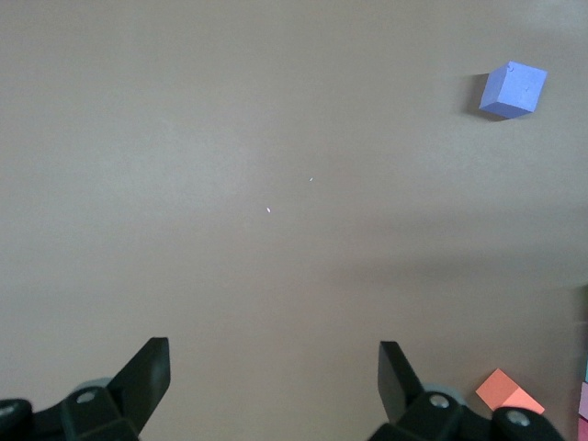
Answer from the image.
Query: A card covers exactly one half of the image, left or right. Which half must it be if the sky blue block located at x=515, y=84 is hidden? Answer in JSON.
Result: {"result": "right"}
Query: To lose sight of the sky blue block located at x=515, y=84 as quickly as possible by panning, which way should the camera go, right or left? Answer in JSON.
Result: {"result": "left"}
